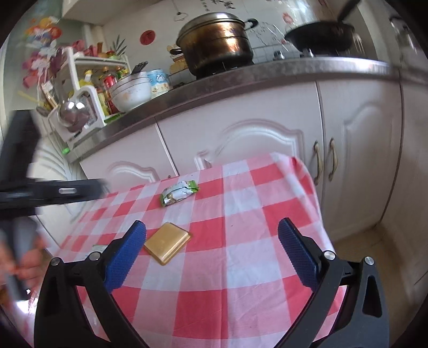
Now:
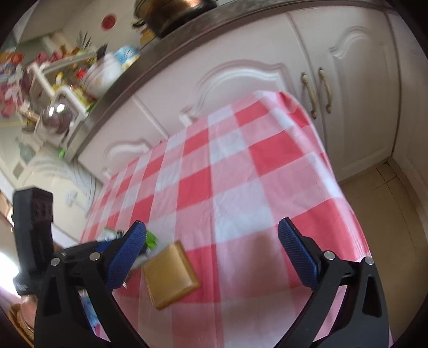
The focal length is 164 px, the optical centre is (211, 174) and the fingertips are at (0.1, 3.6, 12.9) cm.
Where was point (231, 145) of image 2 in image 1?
[246, 201]
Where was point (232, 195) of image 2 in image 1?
[244, 248]
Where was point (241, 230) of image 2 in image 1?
[251, 280]
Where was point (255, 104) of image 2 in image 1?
[271, 166]
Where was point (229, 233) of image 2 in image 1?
[240, 281]
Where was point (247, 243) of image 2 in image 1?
[256, 291]
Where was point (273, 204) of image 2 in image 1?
[281, 261]
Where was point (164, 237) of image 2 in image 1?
[170, 273]
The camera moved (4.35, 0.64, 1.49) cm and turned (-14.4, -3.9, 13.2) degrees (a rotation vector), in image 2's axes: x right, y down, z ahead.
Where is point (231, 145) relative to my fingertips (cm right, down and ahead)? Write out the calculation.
Same point in image 1: (246, 201)
Lens distortion: small
Corrected for the turn = (246, 201) rotated by (14.4, 3.9, -13.2) degrees = (258, 150)
Shift in x = 258 - 231 = 27 px
Pixels from centre = 258 - 211 = 47 px
Depth = (focal length * move right - pixels from centre * move ahead) / shift = (164 * 4.35 - 47 * 1.49) / 27 = (713.4 - 70.03) / 27 = 643.37 / 27 = 23.8 cm
Right of the camera = (x - centre x) * depth / focal length = (231 - 211) * 23.8 / 164 = 2.9 cm
Down from the camera = (y - centre y) * depth / focal length = (145 - 174) * 23.8 / 164 = -4.2 cm
From the fingertips = (right, down, depth) - fingertips = (2.9, -4.2, 23.8) - (0.1, 3.6, 12.9) = (2.8, -7.8, 10.9) cm
Between the fingers? no
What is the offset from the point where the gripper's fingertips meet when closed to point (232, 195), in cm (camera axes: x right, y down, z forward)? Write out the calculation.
Same point in image 1: (244, 248)
Lens distortion: too large to triangulate
Estimated depth ≈ 17.4 cm
Right of the camera = (x - centre x) * depth / focal length = (232 - 211) * 17.4 / 164 = 2.2 cm
Down from the camera = (y - centre y) * depth / focal length = (195 - 174) * 17.4 / 164 = 2.2 cm
From the fingertips = (right, down, depth) - fingertips = (2.2, 2.2, 17.4) - (0.1, 3.6, 12.9) = (2.1, -1.4, 4.5) cm
Between the fingers? no
